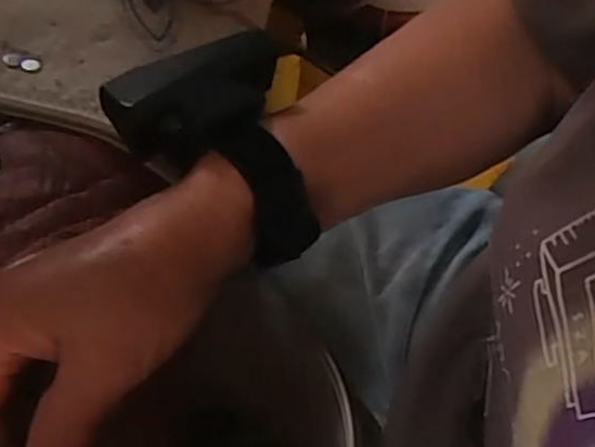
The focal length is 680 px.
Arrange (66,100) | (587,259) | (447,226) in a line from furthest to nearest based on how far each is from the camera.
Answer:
(447,226) > (66,100) > (587,259)

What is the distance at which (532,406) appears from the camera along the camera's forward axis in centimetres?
22.7

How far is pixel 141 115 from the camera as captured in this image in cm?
26.0

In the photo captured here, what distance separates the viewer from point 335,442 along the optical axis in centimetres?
61.4

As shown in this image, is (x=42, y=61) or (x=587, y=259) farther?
(x=42, y=61)

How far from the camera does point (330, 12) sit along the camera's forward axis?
3.703 ft

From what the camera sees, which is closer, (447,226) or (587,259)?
(587,259)

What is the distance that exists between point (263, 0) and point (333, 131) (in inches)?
11.32

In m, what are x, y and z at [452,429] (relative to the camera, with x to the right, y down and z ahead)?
(0.071, 0.095, 0.313)

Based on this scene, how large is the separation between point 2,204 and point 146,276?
16.0 centimetres

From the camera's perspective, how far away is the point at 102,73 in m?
0.423

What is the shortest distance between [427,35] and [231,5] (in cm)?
22.3

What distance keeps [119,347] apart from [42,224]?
5.75 inches

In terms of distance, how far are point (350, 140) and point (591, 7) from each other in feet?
0.350

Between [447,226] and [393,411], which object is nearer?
[393,411]

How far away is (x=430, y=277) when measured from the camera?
0.438 metres

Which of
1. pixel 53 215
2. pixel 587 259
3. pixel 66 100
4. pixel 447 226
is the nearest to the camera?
pixel 587 259

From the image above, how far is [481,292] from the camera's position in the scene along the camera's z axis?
372mm

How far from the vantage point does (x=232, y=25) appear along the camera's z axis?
495mm

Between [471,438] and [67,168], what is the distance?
252 millimetres

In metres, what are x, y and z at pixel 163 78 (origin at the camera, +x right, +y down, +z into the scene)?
(-0.052, -0.055, 0.262)

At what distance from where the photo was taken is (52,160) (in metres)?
0.376

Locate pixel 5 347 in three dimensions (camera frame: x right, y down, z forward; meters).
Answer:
(-0.098, 0.042, 0.228)
